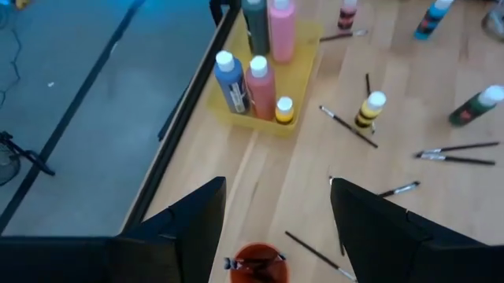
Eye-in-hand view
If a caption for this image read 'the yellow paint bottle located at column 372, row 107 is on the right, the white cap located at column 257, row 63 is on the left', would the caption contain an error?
no
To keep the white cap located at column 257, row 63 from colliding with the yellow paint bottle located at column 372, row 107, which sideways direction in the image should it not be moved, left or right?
right
